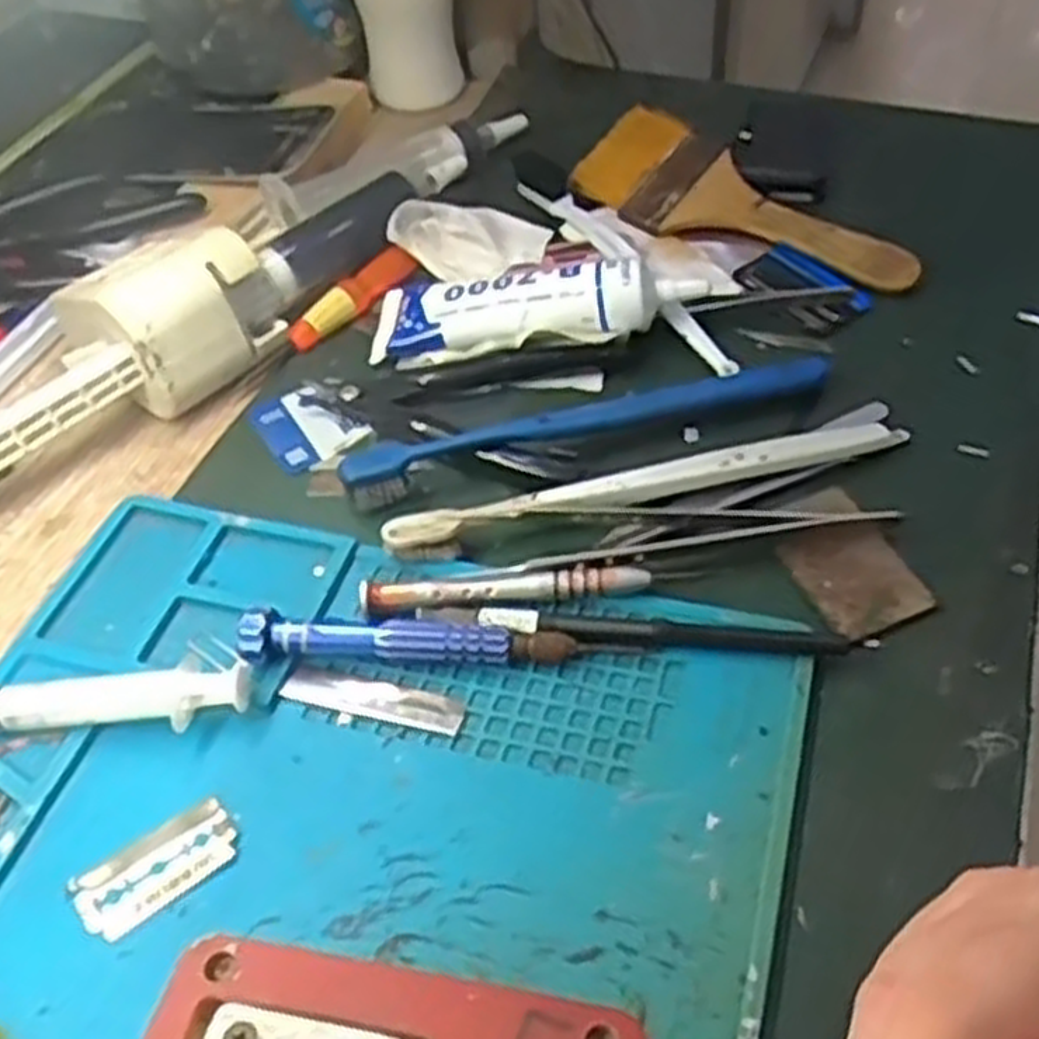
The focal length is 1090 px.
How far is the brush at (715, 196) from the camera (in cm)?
49.5
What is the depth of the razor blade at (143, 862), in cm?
29.7
